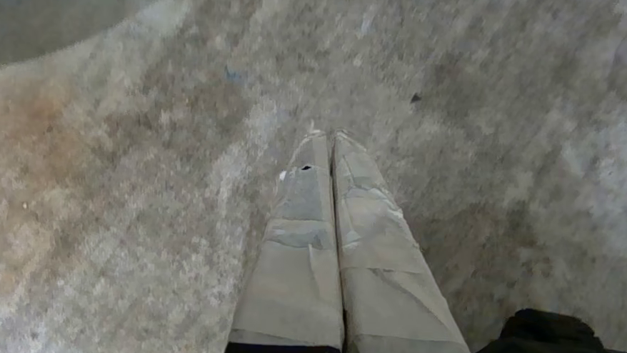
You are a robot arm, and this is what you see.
> What is the distance between pixel (595,84) and pixel (430,214), measured point to point? (Unit: millimetres) Format: JSON
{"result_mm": 285}
> Along the viewing direction, how far away is pixel (353,118)? (Unit: millimetres) Format: JSON
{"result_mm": 607}
> please estimate depth for pixel (501,108)
(Unit: millimetres) Format: JSON
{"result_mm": 626}
> Tell me the distance from the camera to pixel (540,47). (Unit: millimetres) Format: JSON
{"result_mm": 633}
> Give me the range from the camera to pixel (456,83). (Unit: millimetres) Format: JSON
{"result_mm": 621}
> I want to know how far pixel (595,84) is from the camera. (Unit: millimetres) Format: JSON
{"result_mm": 640}
